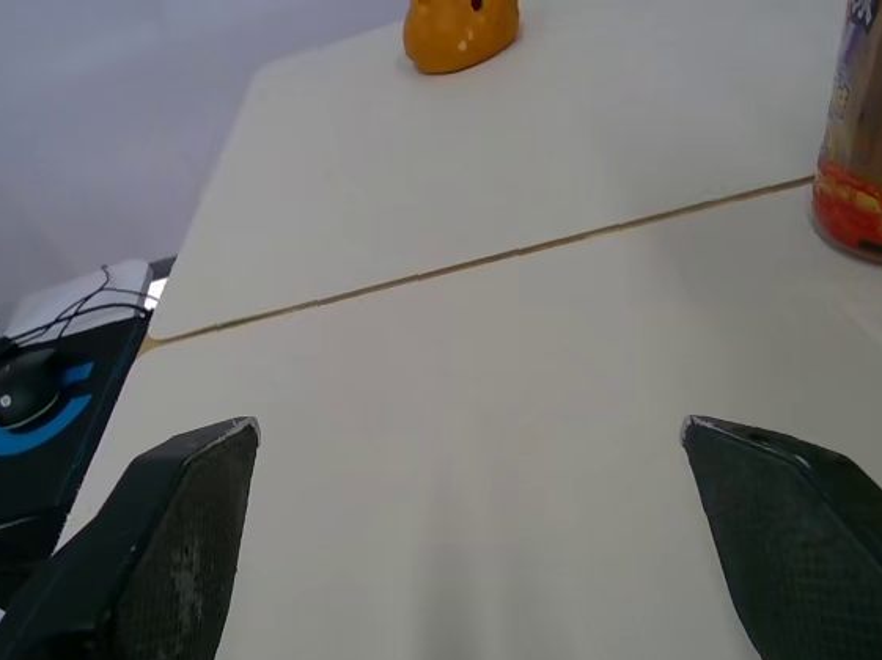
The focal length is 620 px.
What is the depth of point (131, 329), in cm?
59.7
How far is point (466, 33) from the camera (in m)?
0.415
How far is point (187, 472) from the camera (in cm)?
7.4
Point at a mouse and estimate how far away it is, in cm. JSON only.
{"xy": [25, 385], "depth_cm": 51.6}
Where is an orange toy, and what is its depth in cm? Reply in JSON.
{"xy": [452, 35], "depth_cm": 41.6}
